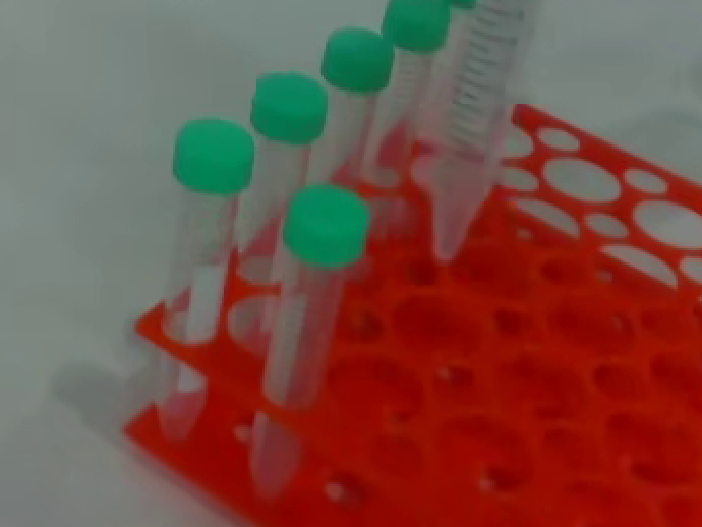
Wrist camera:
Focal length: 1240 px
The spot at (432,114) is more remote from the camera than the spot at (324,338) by 104 millimeters.
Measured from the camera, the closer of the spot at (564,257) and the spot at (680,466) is the spot at (680,466).
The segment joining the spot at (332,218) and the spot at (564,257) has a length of 151 millimeters.
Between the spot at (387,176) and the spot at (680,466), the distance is 136 millimeters.
